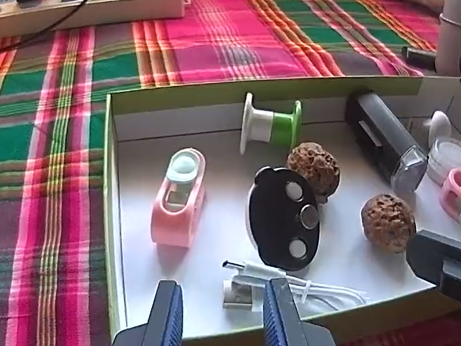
Q: If x were measured rightward from the left edge, which of the shallow green-and-white box at (150,123) and the image centre would have the higher x, the object or the centre?
A: The centre
Q: Which side edge of the image, right or left, would the shallow green-and-white box at (150,123) reach if pushed sideways along the longest route out?
A: Right
